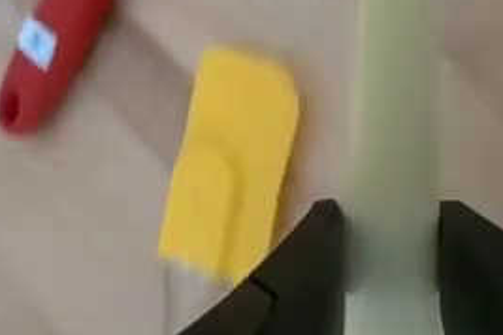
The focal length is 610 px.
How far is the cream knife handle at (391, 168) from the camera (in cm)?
9.8
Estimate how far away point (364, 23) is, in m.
0.098
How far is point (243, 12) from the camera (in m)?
0.166
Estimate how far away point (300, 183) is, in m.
0.165
